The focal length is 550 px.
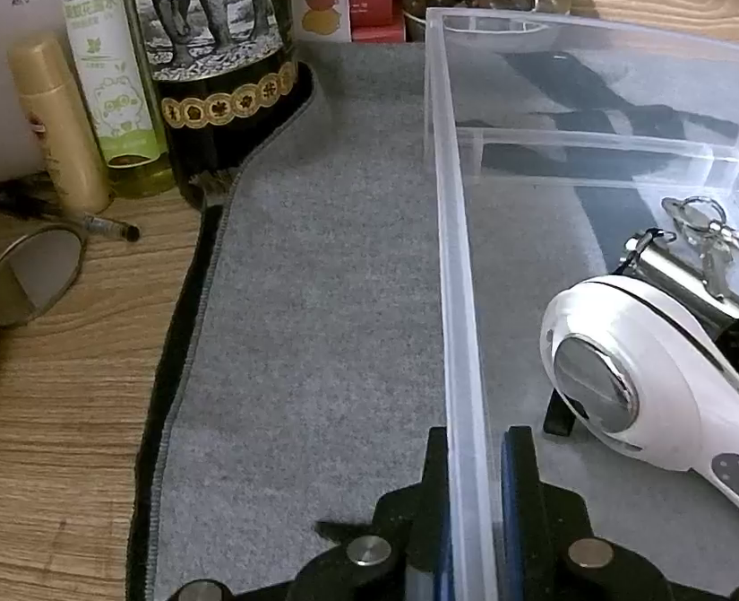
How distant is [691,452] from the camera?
126mm

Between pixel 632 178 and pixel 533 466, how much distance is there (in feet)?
0.618

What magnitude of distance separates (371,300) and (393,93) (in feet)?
0.417

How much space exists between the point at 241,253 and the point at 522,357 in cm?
11.7

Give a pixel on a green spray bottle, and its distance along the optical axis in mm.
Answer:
(96, 23), 209 mm

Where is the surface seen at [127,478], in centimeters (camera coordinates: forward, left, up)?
(17.4, 8.8, -6.0)

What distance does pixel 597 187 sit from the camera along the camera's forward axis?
0.766 feet

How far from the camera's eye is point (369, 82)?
0.271m

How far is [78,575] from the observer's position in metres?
0.151

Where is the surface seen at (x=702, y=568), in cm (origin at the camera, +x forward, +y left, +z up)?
(12.3, -9.2, -7.8)

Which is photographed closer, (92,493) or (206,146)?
(92,493)

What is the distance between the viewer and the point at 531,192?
0.232 meters

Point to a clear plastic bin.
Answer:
(664, 43)

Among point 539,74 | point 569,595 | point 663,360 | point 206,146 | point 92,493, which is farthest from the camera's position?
point 206,146

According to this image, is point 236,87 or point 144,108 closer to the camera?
point 236,87

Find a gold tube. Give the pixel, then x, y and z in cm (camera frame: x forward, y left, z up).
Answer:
(55, 120), at (23.3, 16.1, 8.7)

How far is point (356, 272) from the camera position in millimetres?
210

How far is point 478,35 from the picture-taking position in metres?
0.196

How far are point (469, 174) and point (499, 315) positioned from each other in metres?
0.079

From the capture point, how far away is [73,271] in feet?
0.812
